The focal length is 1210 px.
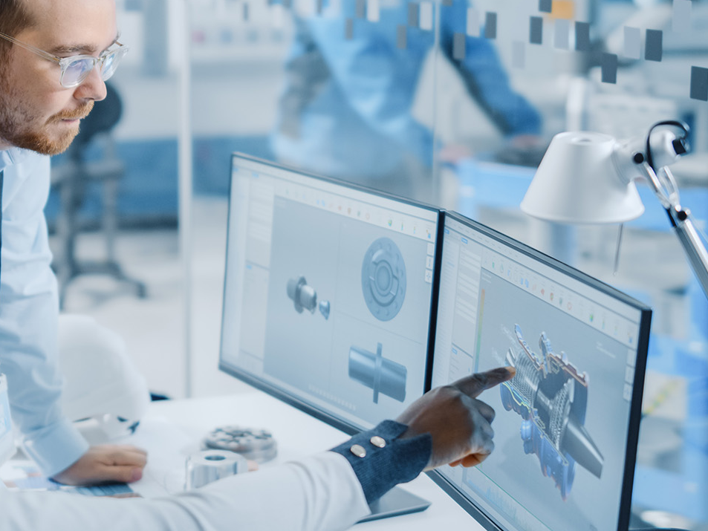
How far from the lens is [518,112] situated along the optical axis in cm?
319

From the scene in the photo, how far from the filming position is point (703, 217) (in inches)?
107

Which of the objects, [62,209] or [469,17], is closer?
[469,17]

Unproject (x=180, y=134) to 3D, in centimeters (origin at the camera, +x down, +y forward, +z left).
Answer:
(-40, 369, 54)

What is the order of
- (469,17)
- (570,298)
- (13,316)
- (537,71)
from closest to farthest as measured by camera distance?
(570,298), (13,316), (469,17), (537,71)

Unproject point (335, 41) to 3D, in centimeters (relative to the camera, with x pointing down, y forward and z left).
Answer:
(-62, 336, 5)

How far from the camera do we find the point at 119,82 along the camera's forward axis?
456 centimetres

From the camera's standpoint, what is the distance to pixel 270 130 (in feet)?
15.0

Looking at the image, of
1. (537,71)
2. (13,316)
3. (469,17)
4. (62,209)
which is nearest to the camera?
(13,316)

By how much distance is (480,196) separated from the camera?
3293mm

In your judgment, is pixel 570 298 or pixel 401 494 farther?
pixel 401 494

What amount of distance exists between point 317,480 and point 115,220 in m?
3.85

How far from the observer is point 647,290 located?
136 inches

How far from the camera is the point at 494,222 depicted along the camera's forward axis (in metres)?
3.90

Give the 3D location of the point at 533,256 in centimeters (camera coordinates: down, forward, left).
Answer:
(-1, 121, -18)

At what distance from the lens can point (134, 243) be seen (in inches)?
201

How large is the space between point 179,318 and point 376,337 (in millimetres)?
3321

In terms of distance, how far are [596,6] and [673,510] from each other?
1417mm

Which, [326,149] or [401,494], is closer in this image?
[401,494]

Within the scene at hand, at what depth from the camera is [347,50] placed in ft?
11.0

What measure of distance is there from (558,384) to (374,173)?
244cm

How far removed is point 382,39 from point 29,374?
5.89 feet

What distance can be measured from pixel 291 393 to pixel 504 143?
192 cm
